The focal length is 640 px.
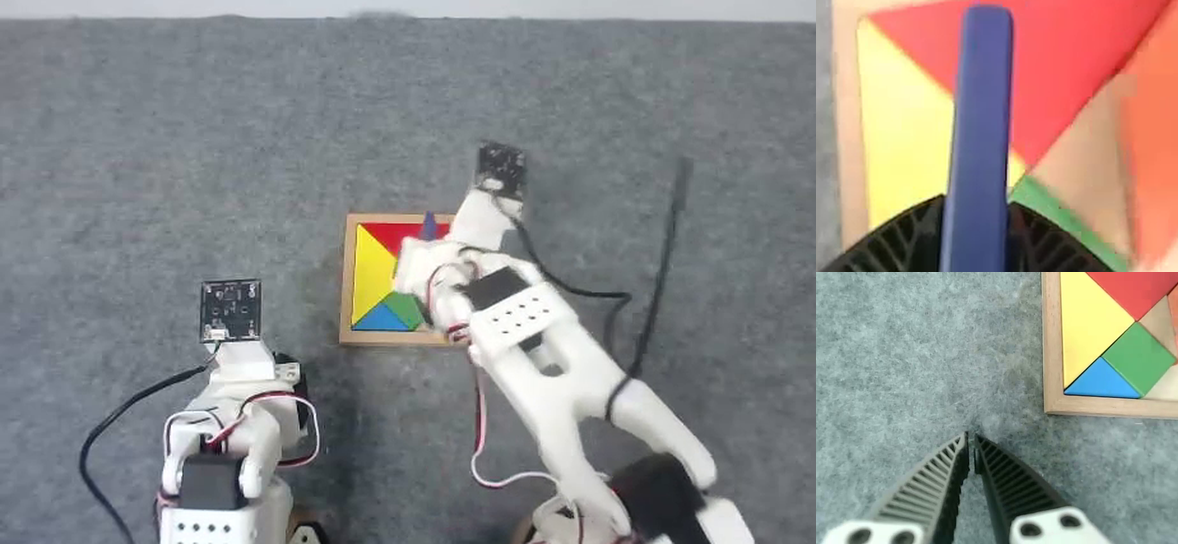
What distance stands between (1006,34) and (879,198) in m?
0.09

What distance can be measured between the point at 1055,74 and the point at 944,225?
0.07m

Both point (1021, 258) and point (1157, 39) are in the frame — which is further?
point (1157, 39)

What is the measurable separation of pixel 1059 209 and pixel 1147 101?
0.04 metres

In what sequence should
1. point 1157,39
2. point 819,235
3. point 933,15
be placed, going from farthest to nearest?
point 819,235 → point 933,15 → point 1157,39

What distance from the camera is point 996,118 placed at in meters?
0.12

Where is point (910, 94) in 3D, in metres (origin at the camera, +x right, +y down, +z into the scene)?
(-0.025, -0.012, 0.186)

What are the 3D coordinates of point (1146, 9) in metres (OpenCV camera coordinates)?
(0.037, -0.032, 0.158)

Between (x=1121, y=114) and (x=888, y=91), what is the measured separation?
7.0 cm

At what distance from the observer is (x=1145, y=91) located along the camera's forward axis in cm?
15.8

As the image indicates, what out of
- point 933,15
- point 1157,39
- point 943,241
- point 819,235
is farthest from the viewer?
point 819,235

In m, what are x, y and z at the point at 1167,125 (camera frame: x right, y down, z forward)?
(0.042, -0.003, 0.156)

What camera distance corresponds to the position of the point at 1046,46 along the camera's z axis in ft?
0.55

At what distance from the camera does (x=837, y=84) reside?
0.20m

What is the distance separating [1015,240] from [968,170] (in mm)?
16

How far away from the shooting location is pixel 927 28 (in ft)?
0.60

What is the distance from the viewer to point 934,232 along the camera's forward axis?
4.54 inches

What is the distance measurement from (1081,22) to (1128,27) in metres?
0.01

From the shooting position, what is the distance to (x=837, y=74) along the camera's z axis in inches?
7.86

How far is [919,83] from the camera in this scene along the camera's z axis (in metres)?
0.18

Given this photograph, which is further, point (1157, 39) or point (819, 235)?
point (819, 235)

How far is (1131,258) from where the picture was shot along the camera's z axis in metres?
0.16

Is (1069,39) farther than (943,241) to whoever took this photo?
Yes
